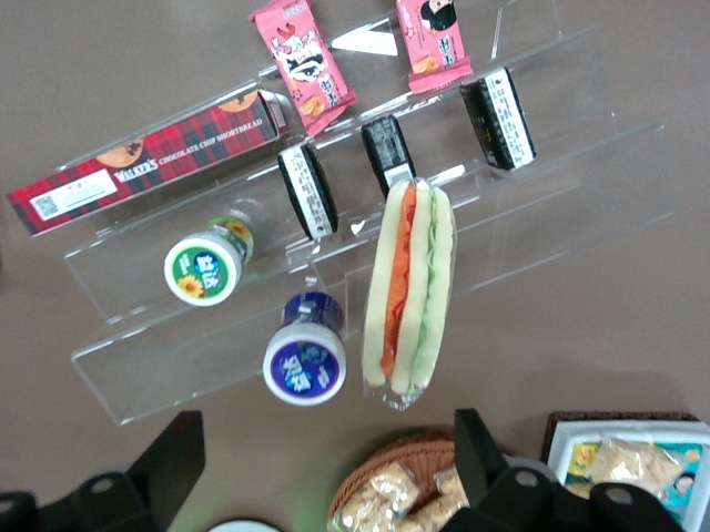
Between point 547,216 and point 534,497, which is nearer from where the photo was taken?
point 534,497

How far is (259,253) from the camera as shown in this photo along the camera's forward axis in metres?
0.48

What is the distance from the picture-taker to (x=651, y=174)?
47.8 centimetres

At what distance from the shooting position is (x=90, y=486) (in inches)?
3.75

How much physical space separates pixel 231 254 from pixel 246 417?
327 mm

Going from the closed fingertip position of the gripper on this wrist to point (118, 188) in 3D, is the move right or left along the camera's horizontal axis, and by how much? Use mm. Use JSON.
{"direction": "left", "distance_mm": 196}

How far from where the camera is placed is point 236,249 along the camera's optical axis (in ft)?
1.12

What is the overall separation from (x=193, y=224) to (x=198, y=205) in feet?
0.07

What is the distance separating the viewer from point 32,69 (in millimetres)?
432

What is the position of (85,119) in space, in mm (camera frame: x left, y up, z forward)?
(290, 156, 448)

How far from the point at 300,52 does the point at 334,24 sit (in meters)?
0.08

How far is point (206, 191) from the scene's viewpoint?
1.493 feet

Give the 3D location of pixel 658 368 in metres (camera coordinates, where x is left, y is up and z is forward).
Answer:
(-0.393, -0.134, 0.557)

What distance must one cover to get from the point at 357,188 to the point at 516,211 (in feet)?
0.60

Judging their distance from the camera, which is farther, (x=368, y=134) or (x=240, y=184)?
(x=240, y=184)

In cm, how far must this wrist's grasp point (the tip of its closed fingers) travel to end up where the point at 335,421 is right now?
44.8

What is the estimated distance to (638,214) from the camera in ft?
1.62

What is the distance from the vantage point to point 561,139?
1.523ft

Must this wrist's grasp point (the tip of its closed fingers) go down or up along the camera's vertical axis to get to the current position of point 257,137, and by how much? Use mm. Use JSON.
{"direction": "up", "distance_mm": 160}

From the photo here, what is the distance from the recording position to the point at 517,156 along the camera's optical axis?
0.33m

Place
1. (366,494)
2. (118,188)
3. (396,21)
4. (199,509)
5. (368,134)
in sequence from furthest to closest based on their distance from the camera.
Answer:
1. (199,509)
2. (366,494)
3. (396,21)
4. (118,188)
5. (368,134)

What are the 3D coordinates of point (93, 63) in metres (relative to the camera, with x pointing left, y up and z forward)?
(0.272, 0.207, 0.432)

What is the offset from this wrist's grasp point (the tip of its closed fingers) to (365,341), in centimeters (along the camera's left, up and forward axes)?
(-1.3, 0.6, 11.3)

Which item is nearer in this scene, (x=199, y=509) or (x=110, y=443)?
(x=110, y=443)

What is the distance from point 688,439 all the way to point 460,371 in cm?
30.4

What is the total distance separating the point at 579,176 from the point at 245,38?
388 millimetres

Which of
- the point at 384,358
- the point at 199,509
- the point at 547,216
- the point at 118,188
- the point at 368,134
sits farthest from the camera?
the point at 199,509
